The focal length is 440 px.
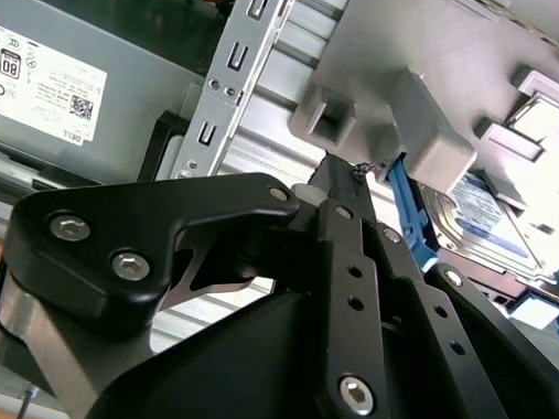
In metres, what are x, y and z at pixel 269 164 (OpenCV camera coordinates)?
(-0.008, -0.040, 0.395)

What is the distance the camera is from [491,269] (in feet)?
0.801

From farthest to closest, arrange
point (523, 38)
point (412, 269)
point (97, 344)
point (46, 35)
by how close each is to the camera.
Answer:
point (523, 38)
point (46, 35)
point (412, 269)
point (97, 344)

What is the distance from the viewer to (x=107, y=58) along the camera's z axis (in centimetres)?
19.8

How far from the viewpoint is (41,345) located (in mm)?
76

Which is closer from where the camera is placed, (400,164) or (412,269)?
(412,269)

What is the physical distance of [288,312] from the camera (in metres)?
0.085

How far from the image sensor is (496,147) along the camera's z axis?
357 millimetres

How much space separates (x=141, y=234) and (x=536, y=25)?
1.119 ft

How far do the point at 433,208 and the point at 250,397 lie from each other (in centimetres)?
23.1

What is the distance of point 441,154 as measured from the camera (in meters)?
0.221

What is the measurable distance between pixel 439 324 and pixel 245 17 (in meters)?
0.136

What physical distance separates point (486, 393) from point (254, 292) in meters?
0.408

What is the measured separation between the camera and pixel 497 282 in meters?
0.249

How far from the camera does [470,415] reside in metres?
0.067

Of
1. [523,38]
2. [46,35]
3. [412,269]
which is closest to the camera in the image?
[412,269]

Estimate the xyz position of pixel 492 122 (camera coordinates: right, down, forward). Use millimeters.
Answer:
(170, -69, 339)

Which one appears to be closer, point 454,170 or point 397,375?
point 397,375

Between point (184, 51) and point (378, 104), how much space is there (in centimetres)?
18.6

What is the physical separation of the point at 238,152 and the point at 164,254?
31.6cm

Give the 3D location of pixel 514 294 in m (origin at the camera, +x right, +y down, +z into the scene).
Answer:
(0.141, 0.051, 0.253)

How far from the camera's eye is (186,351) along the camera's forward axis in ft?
0.225

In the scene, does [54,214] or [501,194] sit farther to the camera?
[501,194]
